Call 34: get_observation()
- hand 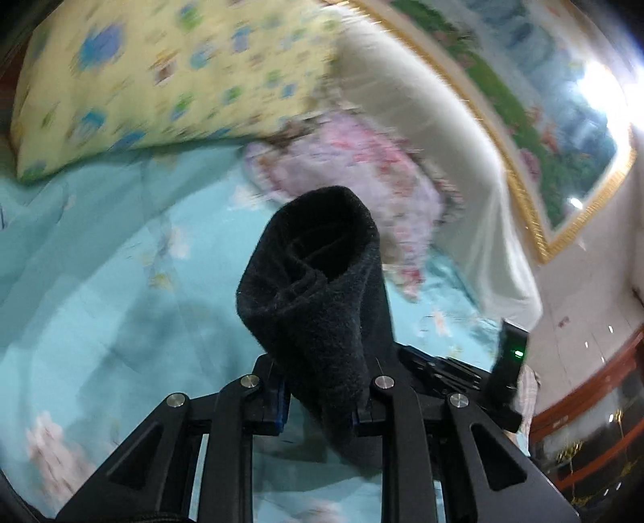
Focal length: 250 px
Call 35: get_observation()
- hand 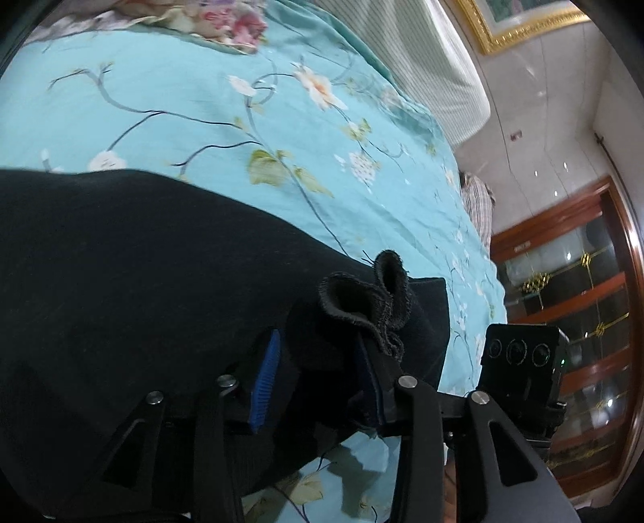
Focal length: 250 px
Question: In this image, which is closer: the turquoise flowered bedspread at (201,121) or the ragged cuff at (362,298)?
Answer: The ragged cuff.

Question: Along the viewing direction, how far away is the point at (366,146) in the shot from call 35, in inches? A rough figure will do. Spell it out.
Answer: Thirteen inches.

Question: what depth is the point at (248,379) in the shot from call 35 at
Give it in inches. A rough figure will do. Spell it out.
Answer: Three inches.

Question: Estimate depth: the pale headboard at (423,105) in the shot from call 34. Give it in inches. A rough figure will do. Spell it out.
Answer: Sixteen inches.

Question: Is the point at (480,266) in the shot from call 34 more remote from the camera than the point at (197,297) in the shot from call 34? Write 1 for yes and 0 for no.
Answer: 1

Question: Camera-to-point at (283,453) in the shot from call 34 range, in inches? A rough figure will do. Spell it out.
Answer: Six inches.

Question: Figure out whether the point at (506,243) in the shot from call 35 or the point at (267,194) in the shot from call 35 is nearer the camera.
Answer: The point at (267,194) in the shot from call 35.

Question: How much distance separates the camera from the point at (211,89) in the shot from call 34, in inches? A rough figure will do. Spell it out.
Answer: Seven inches.

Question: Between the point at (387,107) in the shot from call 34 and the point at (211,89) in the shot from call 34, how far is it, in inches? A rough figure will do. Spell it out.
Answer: Fifteen inches.

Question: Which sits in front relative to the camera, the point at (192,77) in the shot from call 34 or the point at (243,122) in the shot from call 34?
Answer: The point at (192,77) in the shot from call 34.

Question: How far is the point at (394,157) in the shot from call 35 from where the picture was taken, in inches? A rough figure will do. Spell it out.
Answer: Fifteen inches.

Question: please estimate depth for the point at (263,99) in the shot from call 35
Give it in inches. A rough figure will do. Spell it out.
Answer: Eight inches.

